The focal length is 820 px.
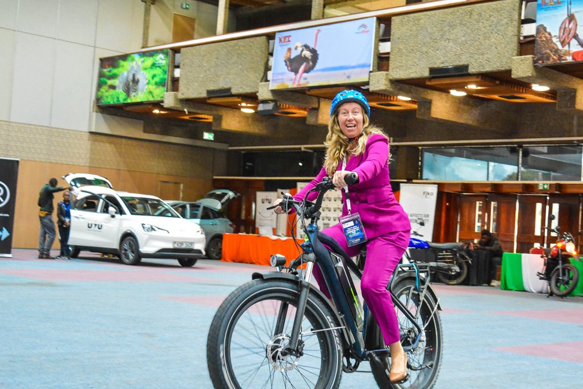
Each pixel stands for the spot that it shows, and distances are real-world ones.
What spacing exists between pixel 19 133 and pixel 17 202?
7.18 ft

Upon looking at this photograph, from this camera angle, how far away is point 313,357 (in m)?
4.25

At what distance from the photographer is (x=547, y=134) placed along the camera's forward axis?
69.2 ft

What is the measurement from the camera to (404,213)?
4.74 metres

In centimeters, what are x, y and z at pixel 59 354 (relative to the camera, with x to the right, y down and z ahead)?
(-167, 115, 597)

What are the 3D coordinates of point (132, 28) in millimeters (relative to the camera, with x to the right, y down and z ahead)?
(-5512, -5774, 28535)

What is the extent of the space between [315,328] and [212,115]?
23.4 m

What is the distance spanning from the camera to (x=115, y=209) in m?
19.7

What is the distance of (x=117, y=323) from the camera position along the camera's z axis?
7982mm

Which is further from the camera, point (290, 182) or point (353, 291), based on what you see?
point (290, 182)

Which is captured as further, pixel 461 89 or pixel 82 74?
pixel 82 74

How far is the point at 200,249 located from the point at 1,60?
10.7m

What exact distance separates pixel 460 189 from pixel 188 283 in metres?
10.9

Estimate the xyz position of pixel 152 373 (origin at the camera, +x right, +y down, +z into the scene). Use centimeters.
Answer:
(-91, 117, 541)

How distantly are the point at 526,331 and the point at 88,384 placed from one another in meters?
5.94

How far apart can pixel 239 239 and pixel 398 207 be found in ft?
64.4

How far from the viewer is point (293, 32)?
2123 centimetres

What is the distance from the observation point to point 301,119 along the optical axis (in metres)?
27.9

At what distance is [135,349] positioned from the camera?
642 centimetres

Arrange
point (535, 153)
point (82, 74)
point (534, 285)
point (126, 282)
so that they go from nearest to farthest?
point (126, 282)
point (534, 285)
point (535, 153)
point (82, 74)

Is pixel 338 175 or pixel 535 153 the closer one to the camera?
pixel 338 175

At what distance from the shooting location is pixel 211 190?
30564mm

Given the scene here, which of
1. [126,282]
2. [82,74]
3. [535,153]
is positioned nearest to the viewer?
[126,282]
